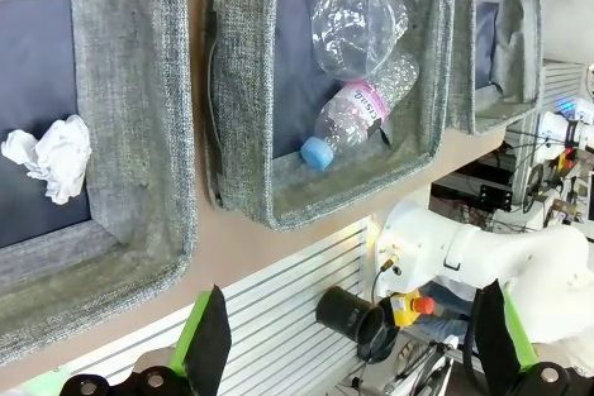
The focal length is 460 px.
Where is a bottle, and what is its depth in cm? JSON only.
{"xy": [361, 105], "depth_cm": 45.2}
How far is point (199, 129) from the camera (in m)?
0.366
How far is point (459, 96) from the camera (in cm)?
59.7
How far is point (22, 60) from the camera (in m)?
0.239
